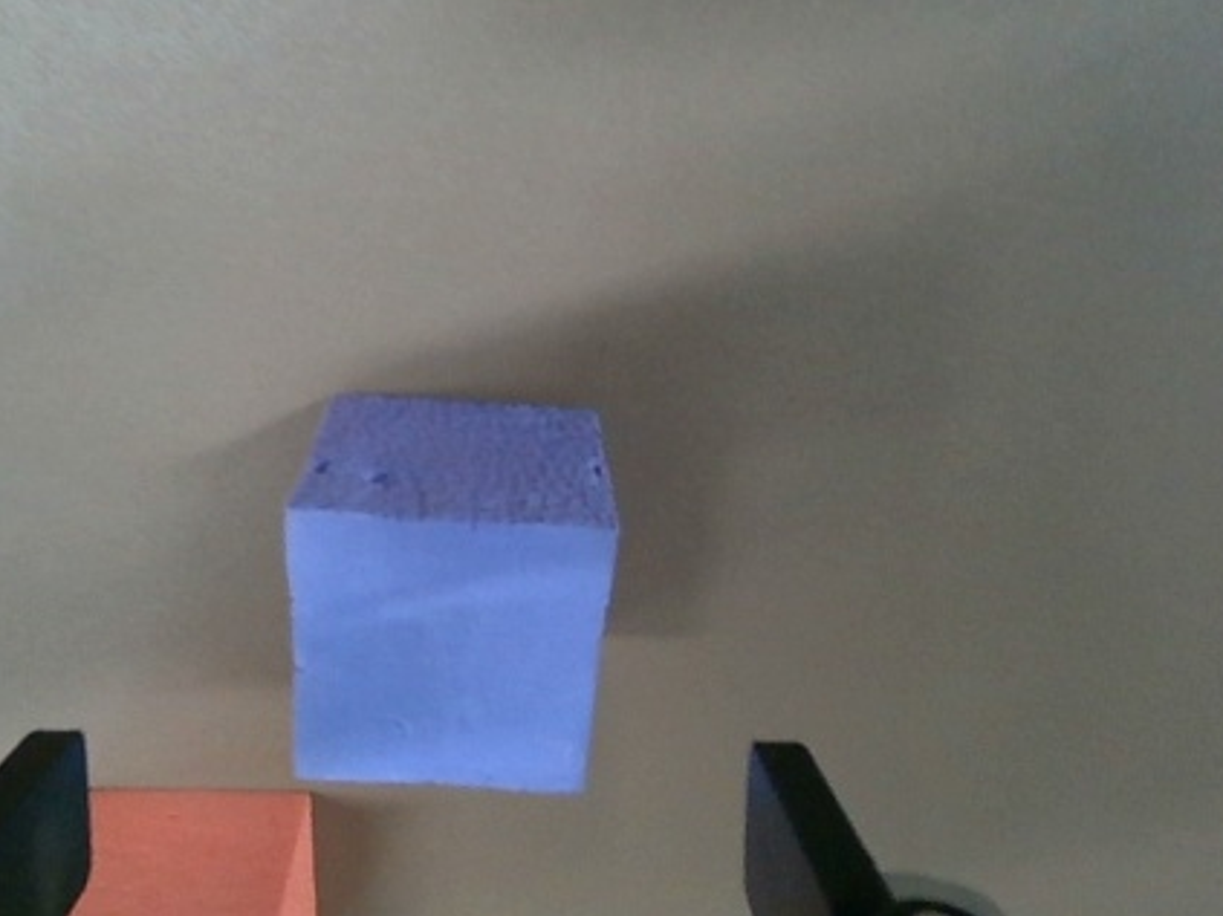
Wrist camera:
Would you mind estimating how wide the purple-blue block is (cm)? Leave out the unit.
6.0
